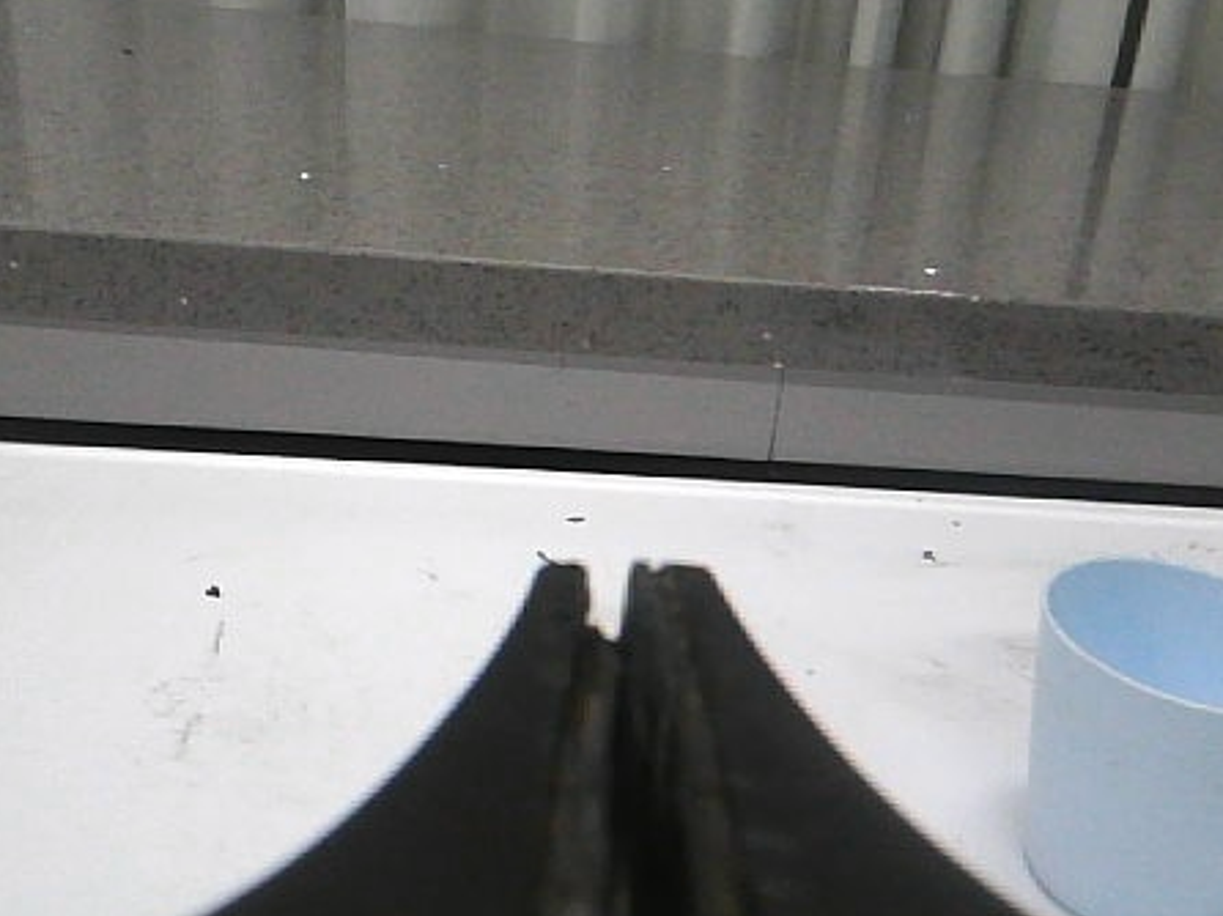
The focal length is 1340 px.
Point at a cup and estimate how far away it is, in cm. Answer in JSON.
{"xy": [1172, 747], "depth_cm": 33.8}
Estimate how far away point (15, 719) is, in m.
0.408
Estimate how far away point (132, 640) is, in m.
0.451
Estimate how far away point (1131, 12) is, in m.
1.054
